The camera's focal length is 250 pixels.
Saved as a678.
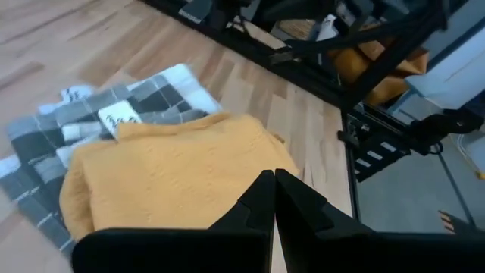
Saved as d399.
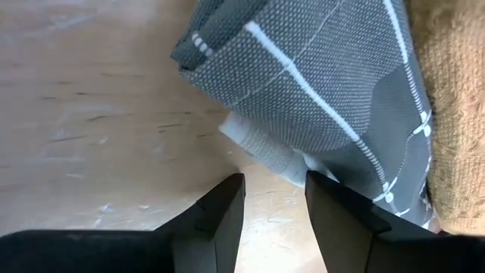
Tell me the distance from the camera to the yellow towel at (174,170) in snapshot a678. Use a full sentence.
From the lens, the yellow towel at (174,170) in snapshot a678 is about 24.6 cm away.
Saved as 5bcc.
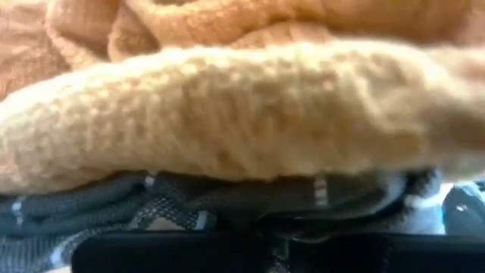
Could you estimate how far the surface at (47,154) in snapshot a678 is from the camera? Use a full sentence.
The surface at (47,154) in snapshot a678 appears at a camera distance of 24.6 cm.
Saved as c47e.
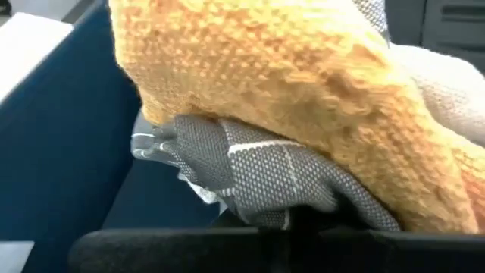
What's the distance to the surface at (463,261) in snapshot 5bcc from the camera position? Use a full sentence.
Relative to the camera, the surface at (463,261) in snapshot 5bcc sits at a depth of 3.4 cm.
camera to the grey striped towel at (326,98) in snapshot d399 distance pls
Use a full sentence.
The grey striped towel at (326,98) in snapshot d399 lies at roughly 7.2 cm from the camera.
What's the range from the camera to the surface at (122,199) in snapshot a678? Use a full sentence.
Measured from the camera, the surface at (122,199) in snapshot a678 is 20.9 cm away.
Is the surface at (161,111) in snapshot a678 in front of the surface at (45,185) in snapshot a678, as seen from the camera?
Nope
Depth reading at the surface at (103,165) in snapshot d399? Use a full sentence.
The surface at (103,165) in snapshot d399 lies at roughly 7.6 cm from the camera.
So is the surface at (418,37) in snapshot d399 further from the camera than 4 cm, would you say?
Yep
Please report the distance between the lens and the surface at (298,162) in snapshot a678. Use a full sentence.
Measured from the camera, the surface at (298,162) in snapshot a678 is 43.7 cm away.
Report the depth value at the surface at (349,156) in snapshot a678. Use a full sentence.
The surface at (349,156) in snapshot a678 sits 51.6 cm from the camera.
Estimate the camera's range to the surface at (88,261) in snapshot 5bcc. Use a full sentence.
The distance between the camera and the surface at (88,261) in snapshot 5bcc comes out to 3.7 cm.
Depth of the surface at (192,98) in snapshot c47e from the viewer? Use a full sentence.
The distance from the camera to the surface at (192,98) in snapshot c47e is 7.7 cm.
